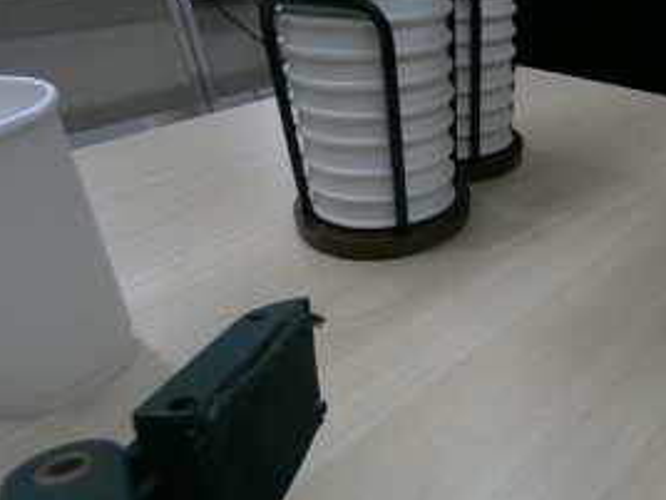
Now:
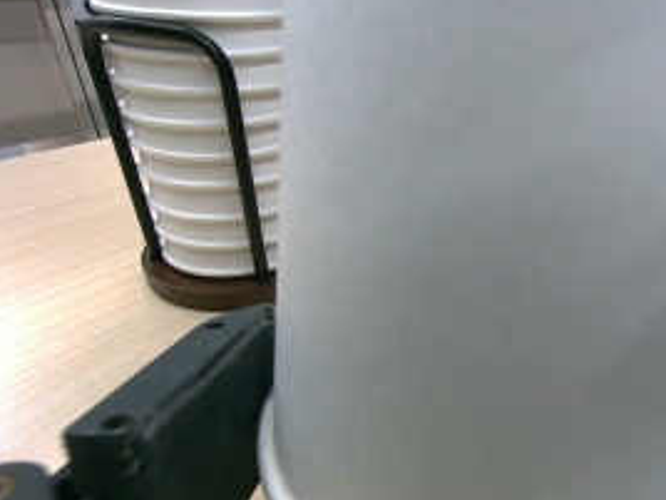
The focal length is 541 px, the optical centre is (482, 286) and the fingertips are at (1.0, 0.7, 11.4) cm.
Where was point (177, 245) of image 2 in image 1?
[328, 198]
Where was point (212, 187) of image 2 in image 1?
[364, 145]
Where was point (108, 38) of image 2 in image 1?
[280, 8]
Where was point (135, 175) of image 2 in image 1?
[293, 134]
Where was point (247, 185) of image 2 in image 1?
[396, 142]
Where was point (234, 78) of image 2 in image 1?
[393, 40]
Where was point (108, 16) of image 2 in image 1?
out of view
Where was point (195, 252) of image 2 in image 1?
[344, 205]
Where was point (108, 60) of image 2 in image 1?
[278, 29]
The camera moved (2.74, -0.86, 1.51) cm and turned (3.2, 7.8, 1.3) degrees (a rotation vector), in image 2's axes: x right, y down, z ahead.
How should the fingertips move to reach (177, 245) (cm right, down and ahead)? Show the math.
In image 1: (328, 198)
Lens distortion: small
Corrected for the turn = (328, 198) rotated by (-3.2, -7.8, -1.3) degrees = (244, 230)
Parallax in x = 244 - 177 = 67 px
Pixels from centre = 244 - 482 = -238 px
Depth = (focal length * move right - pixels from centre * move ahead) / parallax = (541 * 2.74 - (-238) * 1.51) / 67 = (1482.34 - (-359.38)) / 67 = 1841.72 / 67 = 27.5 cm
Right of the camera = (x - centre x) * depth / focal length = (177 - 482) * 27.5 / 541 = -15.5 cm
Down from the camera = (y - centre y) * depth / focal length = (245 - 286) * 27.5 / 541 = -2.1 cm
From the fingertips = (right, down, depth) - fingertips = (-15.5, -2.1, 27.5) - (1.0, 0.7, 11.4) = (-16.5, -2.8, 16.1) cm
Between the fingers? no
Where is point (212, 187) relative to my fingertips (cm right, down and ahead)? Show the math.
In image 1: (364, 145)
Lens distortion: small
Corrected for the turn = (364, 145) rotated by (-3.2, -7.8, -1.3) degrees = (283, 175)
Parallax in x = 283 - 212 = 71 px
Pixels from centre = 283 - 482 = -199 px
Depth = (focal length * move right - pixels from centre * move ahead) / parallax = (541 * 2.74 - (-199) * 1.51) / 71 = (1482.34 - (-300.49)) / 71 = 1782.83 / 71 = 25.1 cm
Right of the camera = (x - centre x) * depth / focal length = (212 - 482) * 25.1 / 541 = -12.5 cm
Down from the camera = (y - centre y) * depth / focal length = (187 - 286) * 25.1 / 541 = -4.6 cm
From the fingertips = (right, down, depth) - fingertips = (-12.5, -4.6, 25.1) - (1.0, 0.7, 11.4) = (-13.5, -5.3, 13.7) cm
Between the fingers? no
